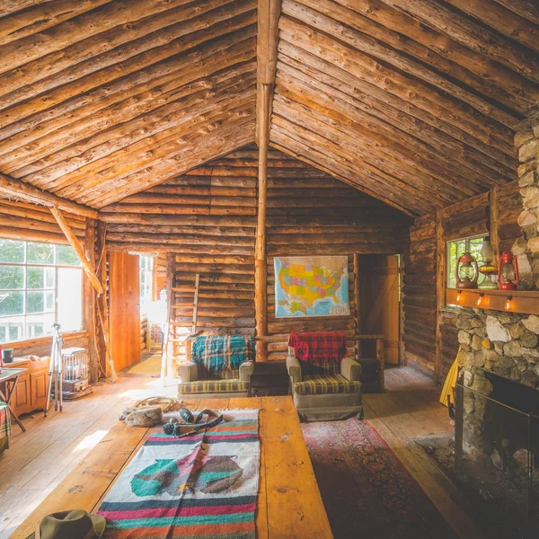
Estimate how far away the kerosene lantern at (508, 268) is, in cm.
327.5
